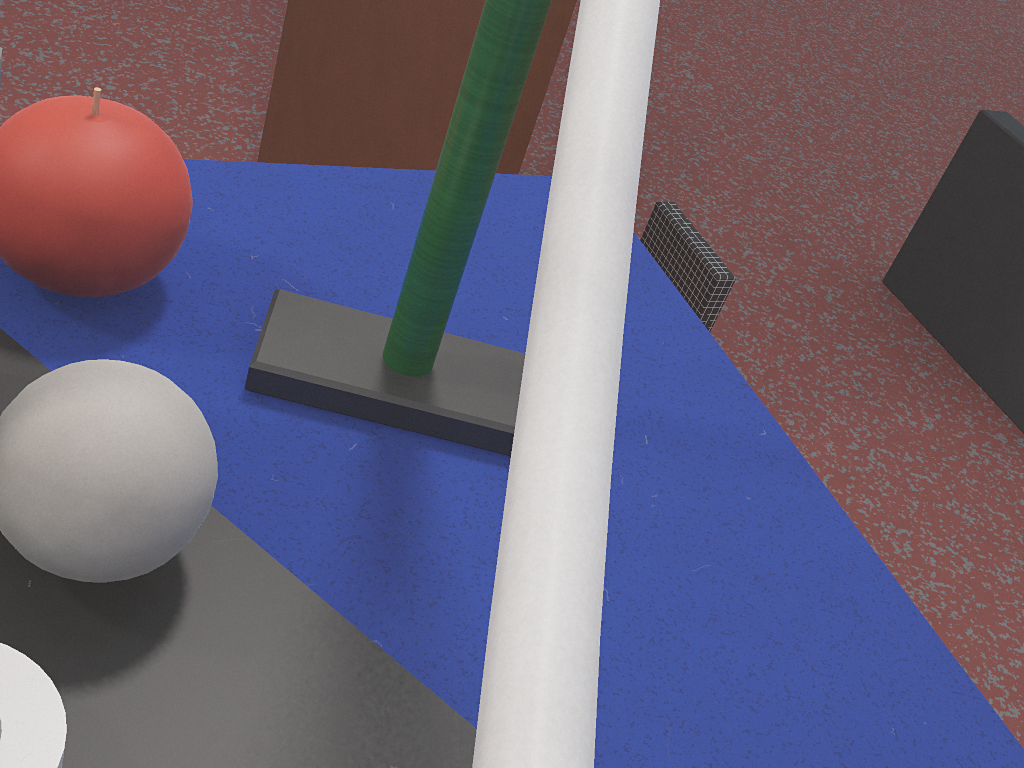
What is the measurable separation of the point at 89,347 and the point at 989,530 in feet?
6.185

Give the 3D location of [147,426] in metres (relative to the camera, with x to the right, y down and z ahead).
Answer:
(-0.103, 0.012, 0.358)

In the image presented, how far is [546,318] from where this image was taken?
0.163 m

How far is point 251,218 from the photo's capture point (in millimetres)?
568

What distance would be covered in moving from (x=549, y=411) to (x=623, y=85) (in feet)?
0.190

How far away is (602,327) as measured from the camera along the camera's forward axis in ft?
0.531

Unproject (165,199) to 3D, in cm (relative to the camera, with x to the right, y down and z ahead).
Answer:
(-12.7, -6.8, 46.5)

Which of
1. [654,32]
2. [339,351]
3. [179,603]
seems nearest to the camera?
[654,32]

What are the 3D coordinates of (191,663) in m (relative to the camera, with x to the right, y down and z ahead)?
(-0.096, 0.083, 0.378)

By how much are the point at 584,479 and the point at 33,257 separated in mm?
360

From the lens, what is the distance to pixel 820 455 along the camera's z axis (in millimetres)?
2109

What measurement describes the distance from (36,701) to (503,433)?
20.5 centimetres

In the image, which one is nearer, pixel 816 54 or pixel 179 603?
pixel 179 603

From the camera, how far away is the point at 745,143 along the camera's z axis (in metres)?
2.999

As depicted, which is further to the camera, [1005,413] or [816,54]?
[816,54]

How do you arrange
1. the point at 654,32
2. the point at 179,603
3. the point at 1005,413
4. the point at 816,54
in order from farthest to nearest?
the point at 816,54 → the point at 1005,413 → the point at 179,603 → the point at 654,32

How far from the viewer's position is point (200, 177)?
0.582 metres

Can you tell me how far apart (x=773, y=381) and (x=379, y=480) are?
185.1 cm

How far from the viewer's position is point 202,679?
14.76 inches

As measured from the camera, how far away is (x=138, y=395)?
0.363 meters

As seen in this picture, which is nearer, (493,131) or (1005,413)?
(493,131)

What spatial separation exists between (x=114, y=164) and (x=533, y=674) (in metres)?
0.367

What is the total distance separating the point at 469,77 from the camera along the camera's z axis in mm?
418
